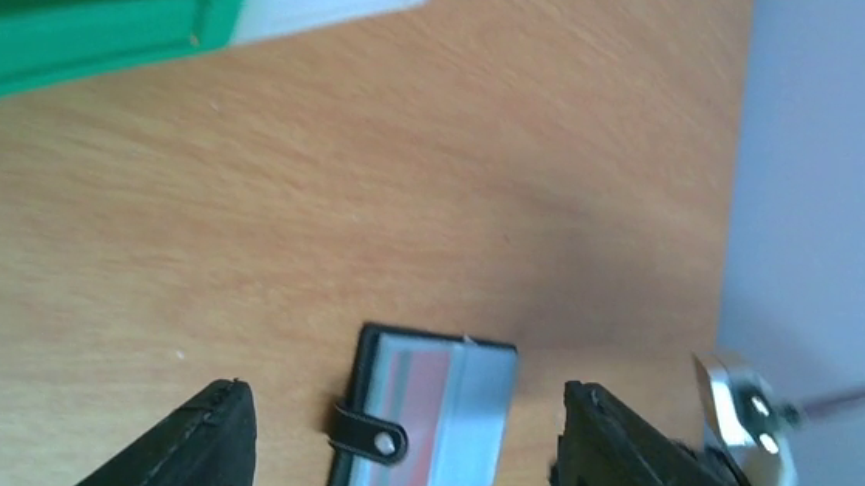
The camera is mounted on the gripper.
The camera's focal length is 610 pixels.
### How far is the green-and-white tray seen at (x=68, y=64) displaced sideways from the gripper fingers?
left 11.0 cm

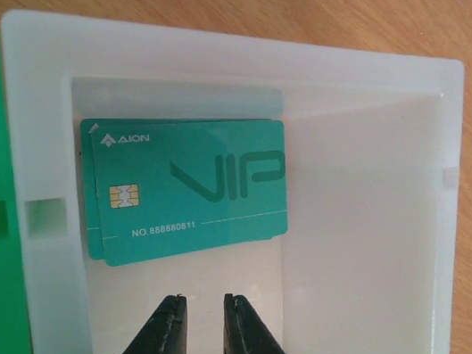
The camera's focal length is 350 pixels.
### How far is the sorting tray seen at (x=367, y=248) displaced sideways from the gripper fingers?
right 6.0 cm

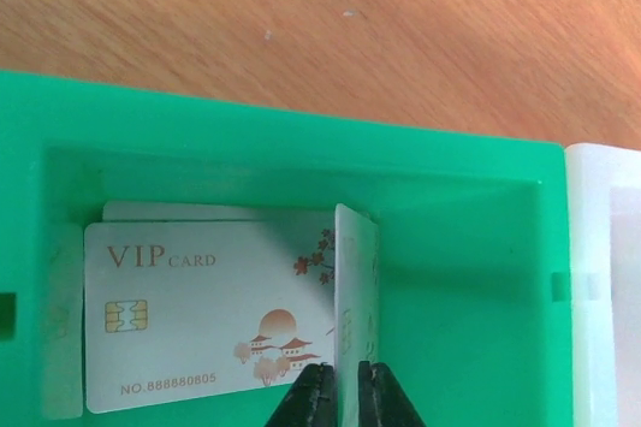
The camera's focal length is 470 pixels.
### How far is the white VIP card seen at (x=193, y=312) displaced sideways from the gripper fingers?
left 4.8 cm

